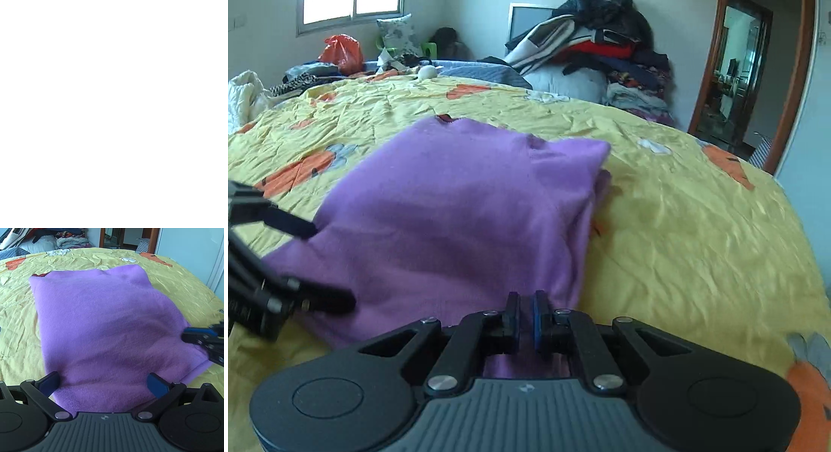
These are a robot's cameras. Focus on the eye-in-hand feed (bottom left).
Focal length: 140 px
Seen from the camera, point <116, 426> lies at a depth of 0.054 m.
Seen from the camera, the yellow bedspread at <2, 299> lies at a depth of 0.237 m.
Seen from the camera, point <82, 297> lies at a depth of 0.191 m.
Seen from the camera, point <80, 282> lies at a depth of 0.216 m.
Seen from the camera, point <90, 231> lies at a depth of 1.728 m.
